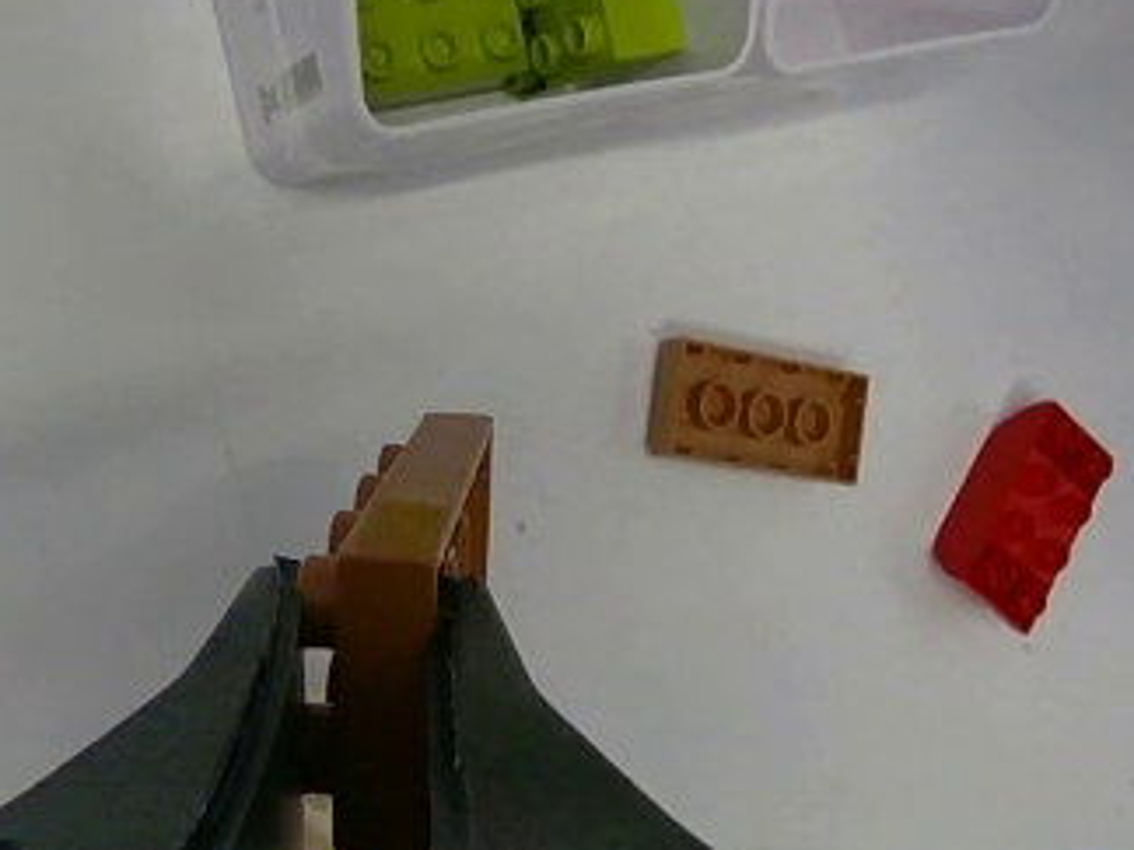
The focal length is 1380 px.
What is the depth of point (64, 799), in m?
0.086
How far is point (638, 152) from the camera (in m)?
0.366
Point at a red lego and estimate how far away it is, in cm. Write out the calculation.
Pixel: (1016, 515)
Endpoints: (980, 594), (1067, 418)
Size in pixels = √((1067 − 980)² + (594 − 418)²) = 196 px
Real size ≈ 6.0 cm
Depth = focal length × real size / size in pixels = 1380 × 6.0 / 196 = 42.2 cm
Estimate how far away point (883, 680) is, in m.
0.403
